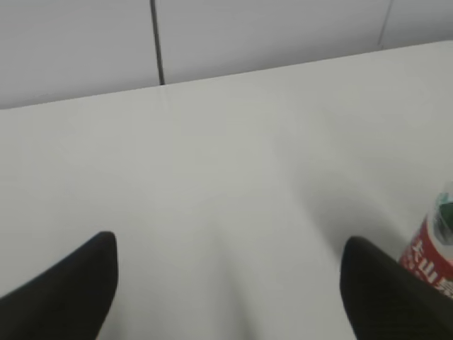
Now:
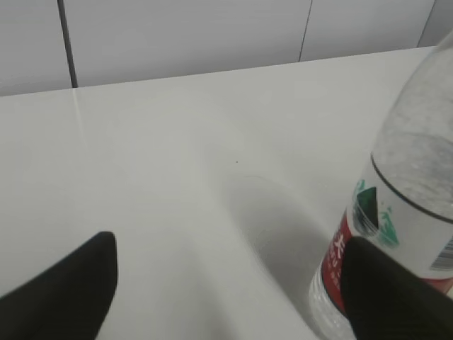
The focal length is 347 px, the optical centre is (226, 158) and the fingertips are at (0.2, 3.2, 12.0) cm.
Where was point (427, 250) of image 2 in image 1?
out of view
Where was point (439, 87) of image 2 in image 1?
out of view
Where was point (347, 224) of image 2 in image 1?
[426, 231]
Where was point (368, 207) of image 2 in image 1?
[450, 219]
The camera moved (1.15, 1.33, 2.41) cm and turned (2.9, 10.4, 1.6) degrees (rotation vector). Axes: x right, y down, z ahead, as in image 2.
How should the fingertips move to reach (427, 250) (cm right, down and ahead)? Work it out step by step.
Same point in image 1: out of view, so can't triangulate
Estimated depth ≈ 14.5 cm
Right of the camera = (x - centre x) · depth / focal length = (427 - 226) · 14.5 / 347 = 8.4 cm
Down from the camera = (y - centre y) · depth / focal length = (250 - 158) · 14.5 / 347 = 3.8 cm
Offset = (right, down, depth) - fingertips = (8.4, 3.8, 14.5) - (0.2, 3.2, 12.0) = (8.2, 0.6, 2.5) cm
Between the fingers? no
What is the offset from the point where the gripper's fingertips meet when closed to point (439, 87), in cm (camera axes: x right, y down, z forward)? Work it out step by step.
Same point in image 1: out of view, so can't triangulate
Estimated depth ≈ 13.1 cm
Right of the camera = (x - centre x) · depth / focal length = (439 - 226) · 13.1 / 347 = 8.0 cm
Down from the camera = (y - centre y) · depth / focal length = (87 - 158) · 13.1 / 347 = -2.7 cm
Offset = (right, down, depth) - fingertips = (8.0, -2.7, 13.1) - (0.2, 3.2, 12.0) = (7.8, -5.9, 1.1) cm
Between the fingers? no
